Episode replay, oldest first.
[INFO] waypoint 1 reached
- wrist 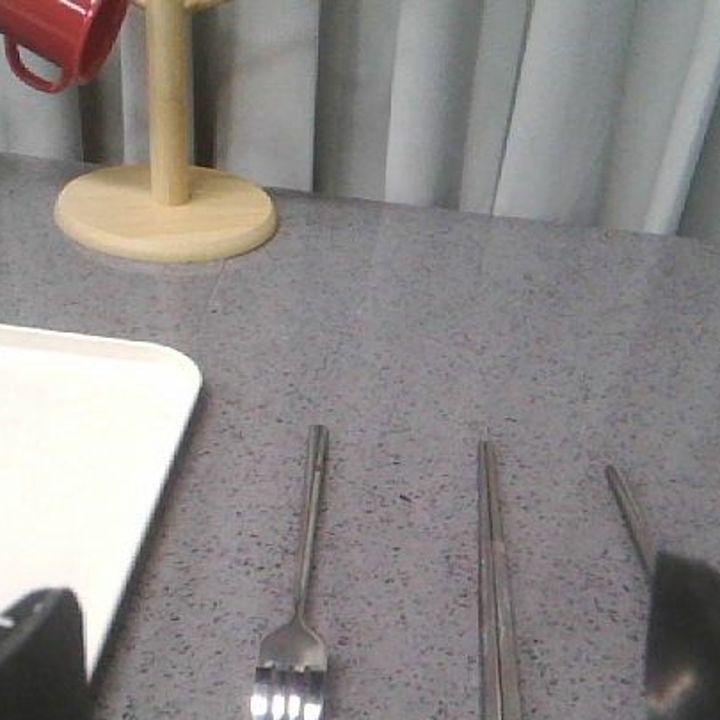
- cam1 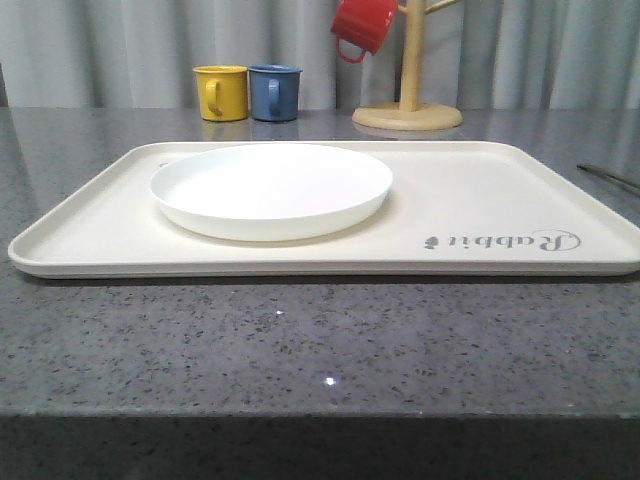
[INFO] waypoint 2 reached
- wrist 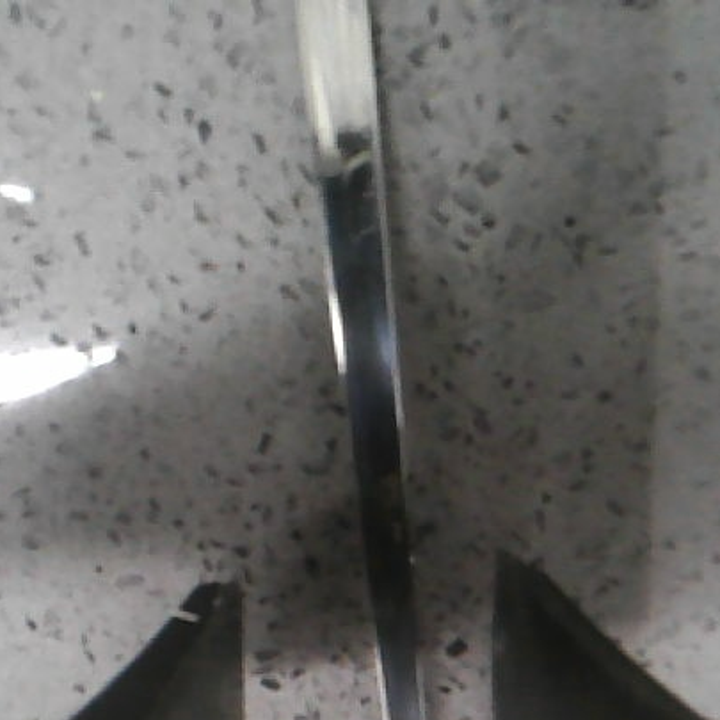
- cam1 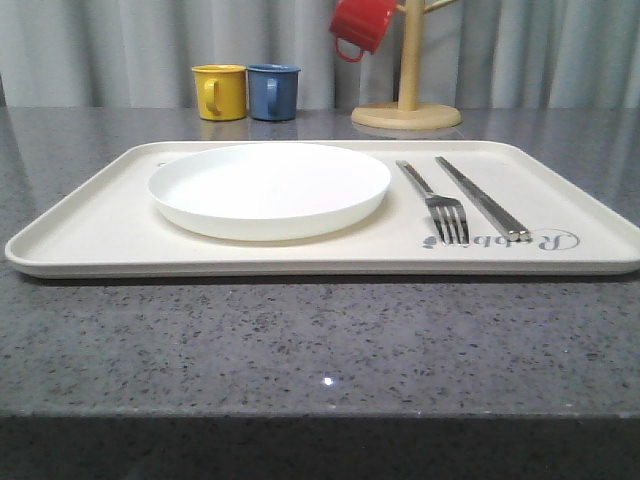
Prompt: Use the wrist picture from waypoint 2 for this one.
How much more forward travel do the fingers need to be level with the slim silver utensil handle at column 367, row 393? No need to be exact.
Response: about 2 cm

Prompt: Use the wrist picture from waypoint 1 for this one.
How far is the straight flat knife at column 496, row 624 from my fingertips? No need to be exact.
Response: about 23 cm

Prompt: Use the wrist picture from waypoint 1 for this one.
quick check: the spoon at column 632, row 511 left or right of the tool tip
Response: right

